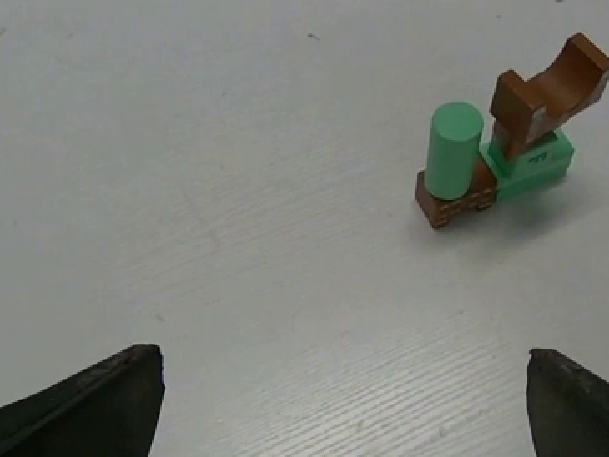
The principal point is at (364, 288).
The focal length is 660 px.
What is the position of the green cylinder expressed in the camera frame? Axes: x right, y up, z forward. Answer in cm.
(5.2, 9.1, 36.9)
